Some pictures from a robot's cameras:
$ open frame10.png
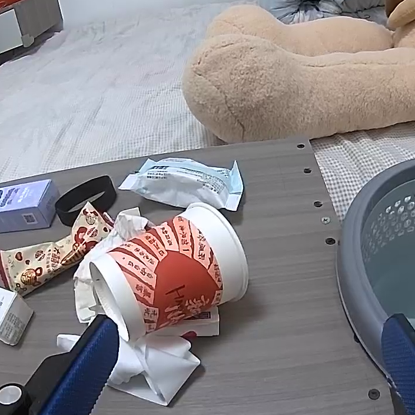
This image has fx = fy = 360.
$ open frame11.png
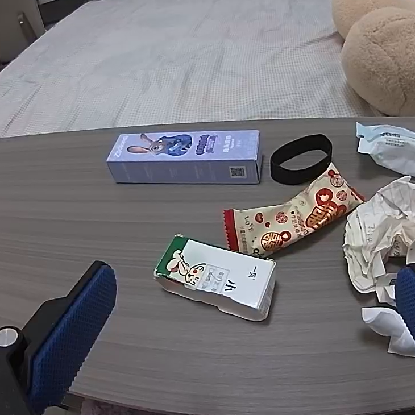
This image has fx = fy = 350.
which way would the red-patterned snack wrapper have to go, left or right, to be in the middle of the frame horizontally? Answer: left
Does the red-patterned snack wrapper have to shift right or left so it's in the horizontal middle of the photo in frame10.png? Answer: right
